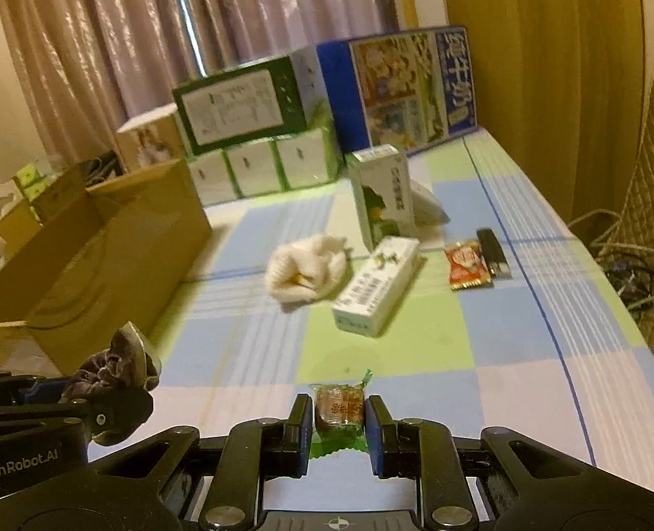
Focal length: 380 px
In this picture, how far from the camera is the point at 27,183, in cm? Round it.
125 centimeters
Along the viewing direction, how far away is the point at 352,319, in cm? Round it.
34 centimeters
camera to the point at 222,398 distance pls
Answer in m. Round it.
0.32 meters
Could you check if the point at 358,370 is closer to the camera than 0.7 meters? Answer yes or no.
yes
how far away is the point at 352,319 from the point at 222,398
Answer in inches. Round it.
5 inches
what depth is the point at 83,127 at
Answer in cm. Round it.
163 centimeters
